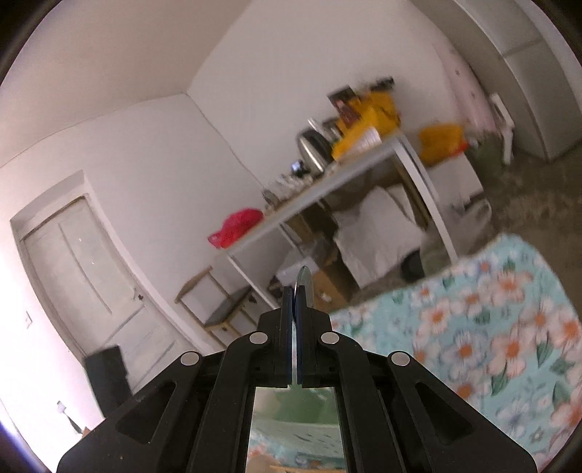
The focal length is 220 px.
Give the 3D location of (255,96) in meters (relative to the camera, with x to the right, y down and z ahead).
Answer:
(-0.424, -1.451, 1.918)

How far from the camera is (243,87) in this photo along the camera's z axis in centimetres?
191.2

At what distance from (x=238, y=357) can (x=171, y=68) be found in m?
2.781

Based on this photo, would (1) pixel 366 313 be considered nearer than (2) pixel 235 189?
Yes

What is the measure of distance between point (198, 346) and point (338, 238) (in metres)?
1.413

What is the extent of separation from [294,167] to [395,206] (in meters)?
0.651

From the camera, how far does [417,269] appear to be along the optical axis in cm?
108.1

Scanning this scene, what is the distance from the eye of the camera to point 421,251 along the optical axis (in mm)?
1103

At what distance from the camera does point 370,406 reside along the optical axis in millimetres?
46

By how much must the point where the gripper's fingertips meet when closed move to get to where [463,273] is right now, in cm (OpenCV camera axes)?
(26.4, 1.8, 15.3)

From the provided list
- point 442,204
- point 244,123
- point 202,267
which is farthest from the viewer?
point 244,123

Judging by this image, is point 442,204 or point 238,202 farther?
point 238,202

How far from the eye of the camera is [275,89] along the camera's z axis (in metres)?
1.799

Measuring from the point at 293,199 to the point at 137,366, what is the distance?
1.689m

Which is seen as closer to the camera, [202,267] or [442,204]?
[442,204]

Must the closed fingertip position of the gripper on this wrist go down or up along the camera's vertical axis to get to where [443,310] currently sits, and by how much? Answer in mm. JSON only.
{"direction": "down", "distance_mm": 66}

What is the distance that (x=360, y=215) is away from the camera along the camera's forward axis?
4.272 ft

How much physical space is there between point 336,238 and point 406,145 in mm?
652

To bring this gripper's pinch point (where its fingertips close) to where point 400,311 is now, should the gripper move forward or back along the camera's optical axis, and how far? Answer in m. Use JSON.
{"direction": "forward", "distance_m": 0.197}

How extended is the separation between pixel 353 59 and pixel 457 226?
1.569 metres

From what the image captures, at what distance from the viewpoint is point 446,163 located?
117.3 centimetres

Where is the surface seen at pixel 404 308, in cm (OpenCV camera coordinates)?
(17.6, 11.4, 32.7)

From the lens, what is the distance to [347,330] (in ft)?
1.241

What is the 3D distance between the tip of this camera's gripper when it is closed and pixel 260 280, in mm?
1918

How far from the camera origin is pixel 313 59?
149.4cm

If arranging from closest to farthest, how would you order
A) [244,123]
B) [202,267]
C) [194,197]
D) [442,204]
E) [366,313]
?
[366,313] < [442,204] < [202,267] < [194,197] < [244,123]

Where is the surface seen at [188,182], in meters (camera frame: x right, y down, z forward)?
(-1.016, -0.529, 1.866)
